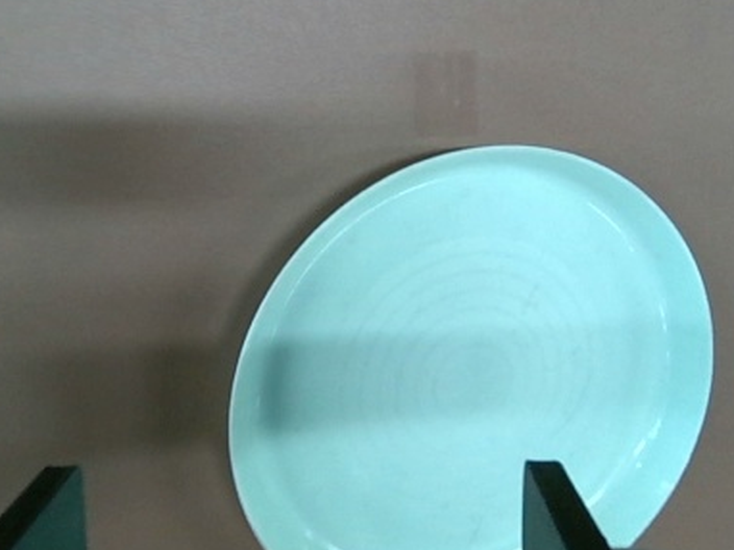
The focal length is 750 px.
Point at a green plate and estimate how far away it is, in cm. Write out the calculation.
Position in the image: (473, 381)
Edges: (257, 537), (680, 237)
Span in pixels = sqrt((680 - 257)**2 + (537 - 237)**2) = 519 px
Physical span ~ 18.5 cm
Depth = focal length * physical span / span in pixels = 750 * 18.5 / 519 = 26.7 cm
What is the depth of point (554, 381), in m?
0.287
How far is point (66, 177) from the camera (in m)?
0.228
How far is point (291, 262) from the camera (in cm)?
24.1
